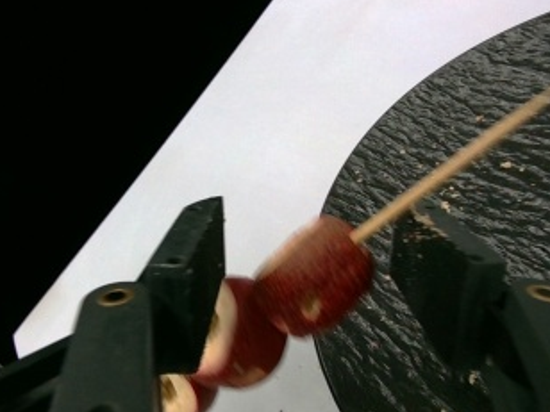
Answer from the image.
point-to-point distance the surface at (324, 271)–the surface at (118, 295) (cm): 5
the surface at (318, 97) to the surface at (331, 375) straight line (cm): 22
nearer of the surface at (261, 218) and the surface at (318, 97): surface at (261, 218)
